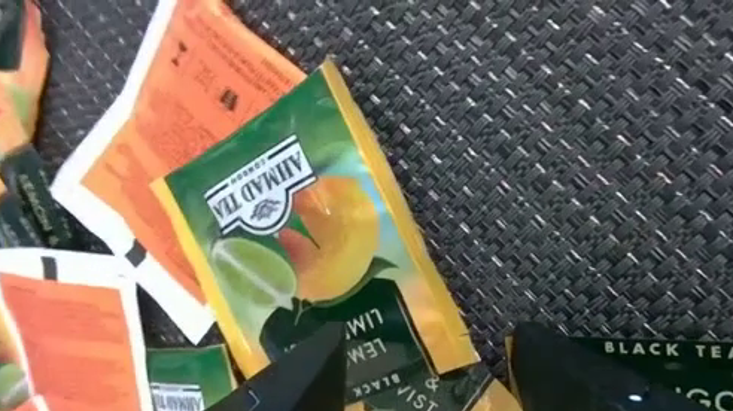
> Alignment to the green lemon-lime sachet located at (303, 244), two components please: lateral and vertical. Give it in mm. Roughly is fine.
Move 34mm left and 17mm up.
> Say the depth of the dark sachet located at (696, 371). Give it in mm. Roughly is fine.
I'd say 95mm.
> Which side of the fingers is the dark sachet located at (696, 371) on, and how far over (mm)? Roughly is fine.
Close to 49mm right.
